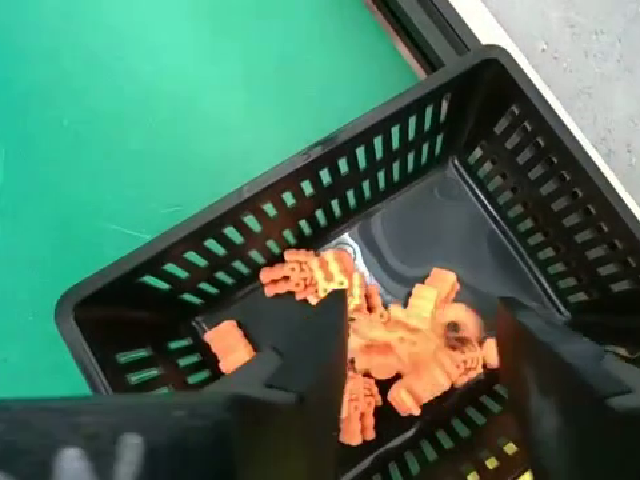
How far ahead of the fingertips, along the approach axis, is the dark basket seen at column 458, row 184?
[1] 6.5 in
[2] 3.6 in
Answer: 2
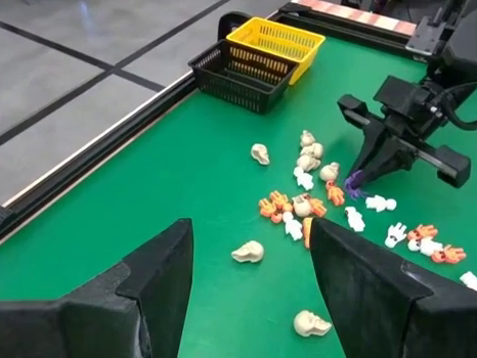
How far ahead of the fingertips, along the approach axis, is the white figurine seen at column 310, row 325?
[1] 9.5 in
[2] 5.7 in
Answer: 2
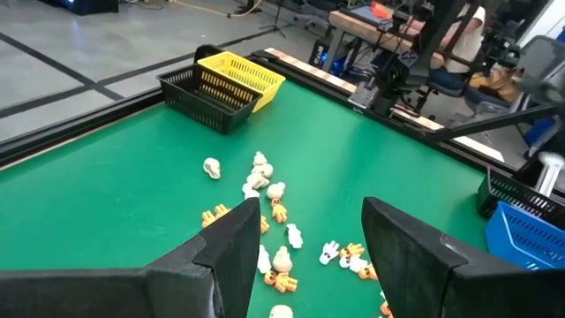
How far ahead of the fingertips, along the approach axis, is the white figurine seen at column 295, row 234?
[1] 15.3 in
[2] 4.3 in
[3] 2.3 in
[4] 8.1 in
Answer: 4
